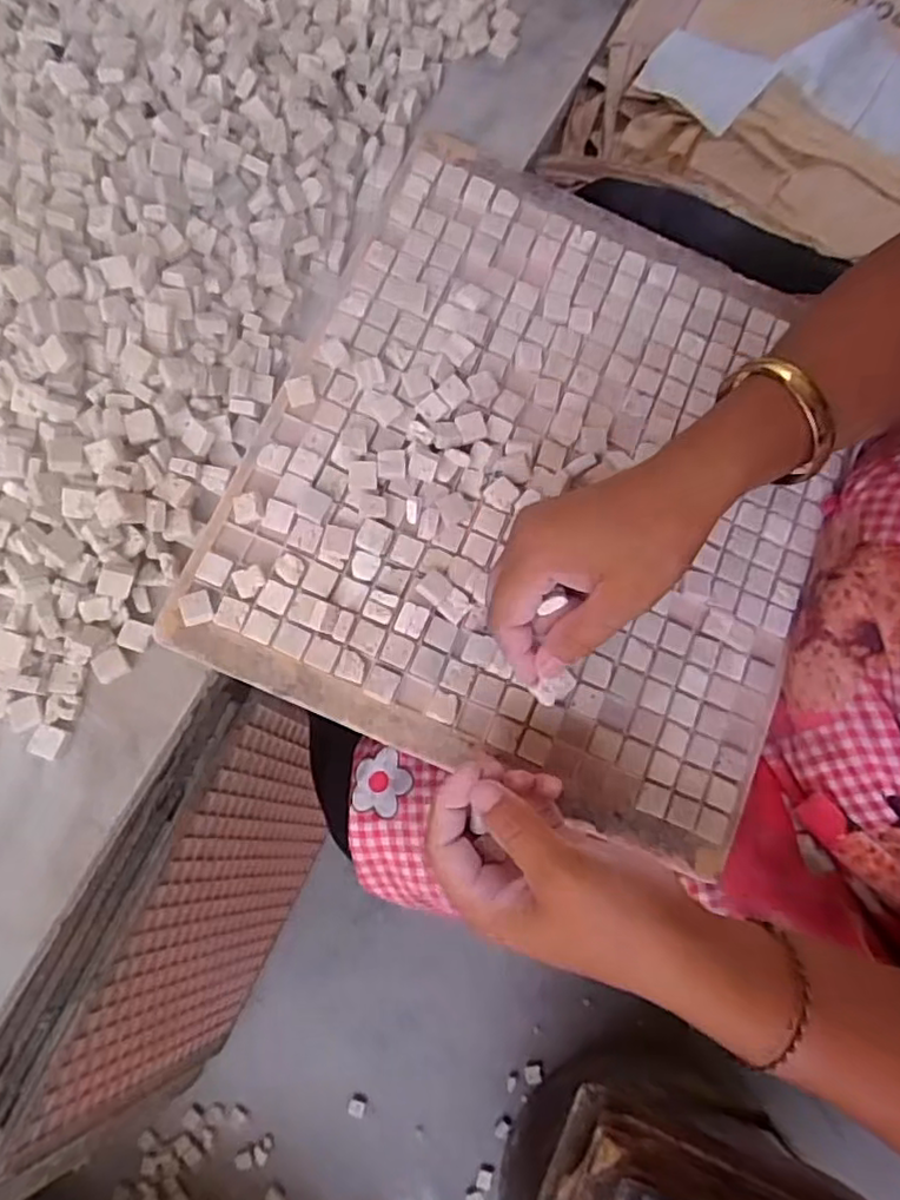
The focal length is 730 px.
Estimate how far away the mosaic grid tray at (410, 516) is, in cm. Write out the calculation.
Edge pixels: (224, 488), (766, 733)
Real size ≈ 33.8 cm
Size in the image = √((766 - 224)² + (733 - 488)²) = 595 px
Distance = focal length · real size / size in the image = 730 · 33.8 / 595 = 41.5 cm
